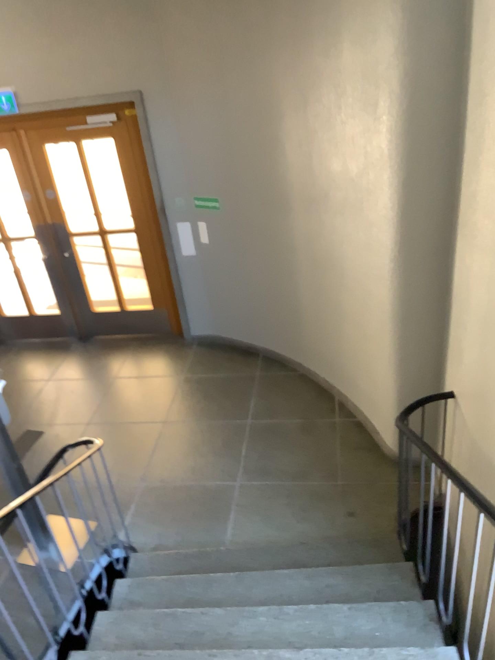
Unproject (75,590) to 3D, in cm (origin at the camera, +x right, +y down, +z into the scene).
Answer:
(-106, 165, 339)

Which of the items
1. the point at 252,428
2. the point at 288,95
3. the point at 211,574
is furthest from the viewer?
the point at 252,428

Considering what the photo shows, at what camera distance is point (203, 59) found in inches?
170

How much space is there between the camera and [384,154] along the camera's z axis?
3.12 meters

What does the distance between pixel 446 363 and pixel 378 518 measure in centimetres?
107

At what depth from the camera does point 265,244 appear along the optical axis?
4770mm

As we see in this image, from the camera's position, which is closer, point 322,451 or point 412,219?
point 412,219

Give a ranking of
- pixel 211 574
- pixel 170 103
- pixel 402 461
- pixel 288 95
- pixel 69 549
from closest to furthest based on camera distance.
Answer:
pixel 69 549 → pixel 402 461 → pixel 211 574 → pixel 288 95 → pixel 170 103

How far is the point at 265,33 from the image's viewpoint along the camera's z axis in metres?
3.82

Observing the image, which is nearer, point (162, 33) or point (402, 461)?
point (402, 461)

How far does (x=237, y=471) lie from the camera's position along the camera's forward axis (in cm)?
411

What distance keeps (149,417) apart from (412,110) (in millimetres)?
3195

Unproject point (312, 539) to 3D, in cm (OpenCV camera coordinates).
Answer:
(40, 132, 338)

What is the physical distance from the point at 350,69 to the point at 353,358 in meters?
2.05

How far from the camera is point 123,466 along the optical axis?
4266 mm

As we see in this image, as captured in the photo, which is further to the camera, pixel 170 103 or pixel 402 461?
pixel 170 103

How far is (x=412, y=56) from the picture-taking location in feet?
8.92

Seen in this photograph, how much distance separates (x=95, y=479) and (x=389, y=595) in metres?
2.31

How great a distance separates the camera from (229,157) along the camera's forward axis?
15.2ft

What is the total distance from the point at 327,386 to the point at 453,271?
1990mm

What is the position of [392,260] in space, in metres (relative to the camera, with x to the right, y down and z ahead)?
(0.87, -0.37, 3.28)

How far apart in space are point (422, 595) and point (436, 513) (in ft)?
1.63

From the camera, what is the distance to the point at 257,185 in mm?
4535
